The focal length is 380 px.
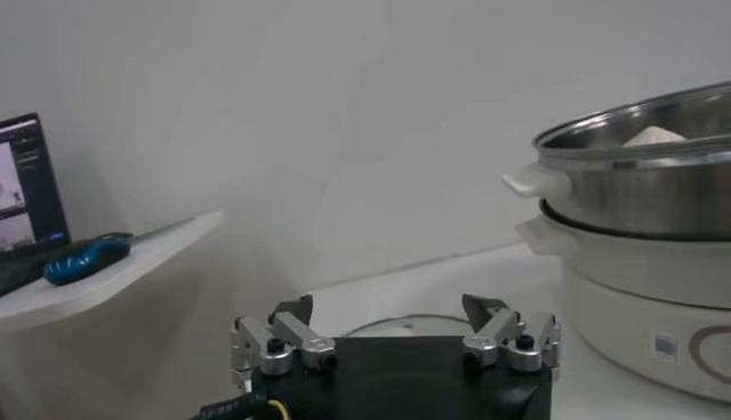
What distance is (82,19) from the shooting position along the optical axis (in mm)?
667

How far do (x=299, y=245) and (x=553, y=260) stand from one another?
45.5 cm

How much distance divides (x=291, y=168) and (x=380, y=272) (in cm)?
26.3

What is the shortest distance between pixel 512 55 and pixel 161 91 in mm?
625

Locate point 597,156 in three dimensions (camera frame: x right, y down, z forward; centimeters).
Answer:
(18.1, -4.5, 29.4)

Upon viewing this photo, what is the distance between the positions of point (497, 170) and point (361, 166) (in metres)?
0.244

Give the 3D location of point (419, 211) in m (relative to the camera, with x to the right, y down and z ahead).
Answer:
(0.094, -0.003, 0.702)

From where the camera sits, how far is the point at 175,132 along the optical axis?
70.4 centimetres

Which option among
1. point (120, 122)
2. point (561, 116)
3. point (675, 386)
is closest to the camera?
point (675, 386)

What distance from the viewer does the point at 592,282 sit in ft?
1.153

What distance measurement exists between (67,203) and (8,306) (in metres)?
0.465

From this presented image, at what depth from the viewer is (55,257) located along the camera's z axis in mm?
420

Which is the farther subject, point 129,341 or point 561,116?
point 129,341

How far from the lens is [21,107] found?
716mm

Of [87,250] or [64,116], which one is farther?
[64,116]

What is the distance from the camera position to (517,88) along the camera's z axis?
63.1 centimetres

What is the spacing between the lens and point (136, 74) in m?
0.683

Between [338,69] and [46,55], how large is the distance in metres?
0.547

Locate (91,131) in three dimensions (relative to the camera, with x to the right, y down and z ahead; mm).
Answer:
(-535, -158, 717)

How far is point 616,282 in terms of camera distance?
0.323 meters

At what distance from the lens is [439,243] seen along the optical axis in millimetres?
714

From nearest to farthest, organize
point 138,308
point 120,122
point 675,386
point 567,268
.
point 675,386 → point 567,268 → point 120,122 → point 138,308

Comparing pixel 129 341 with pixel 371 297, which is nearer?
pixel 371 297
